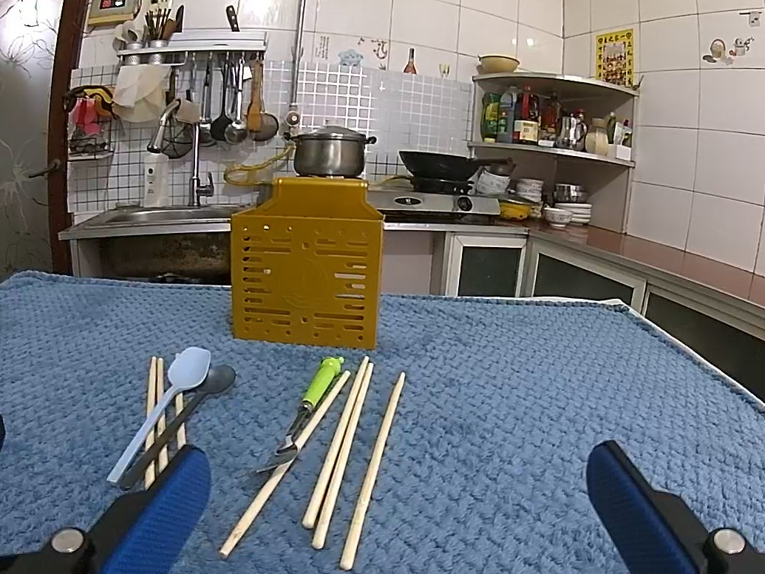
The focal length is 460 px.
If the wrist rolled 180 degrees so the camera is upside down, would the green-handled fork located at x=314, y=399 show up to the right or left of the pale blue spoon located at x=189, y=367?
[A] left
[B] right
[A]
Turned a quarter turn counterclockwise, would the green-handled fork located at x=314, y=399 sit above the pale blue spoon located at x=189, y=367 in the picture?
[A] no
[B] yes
[B]
